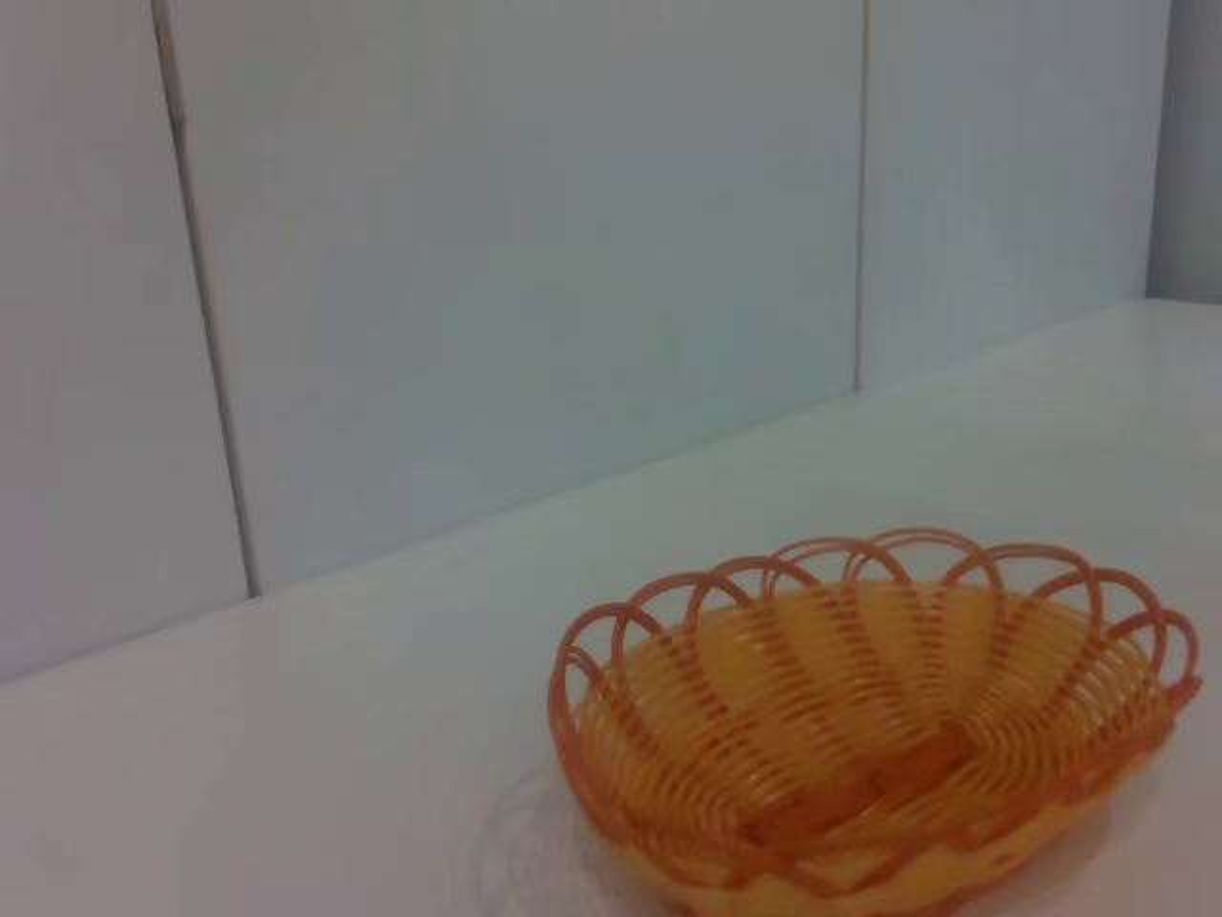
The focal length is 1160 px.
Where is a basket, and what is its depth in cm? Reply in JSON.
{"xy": [869, 734], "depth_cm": 32.8}
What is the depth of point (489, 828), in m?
0.319
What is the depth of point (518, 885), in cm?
29.5
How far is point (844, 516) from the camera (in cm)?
51.4
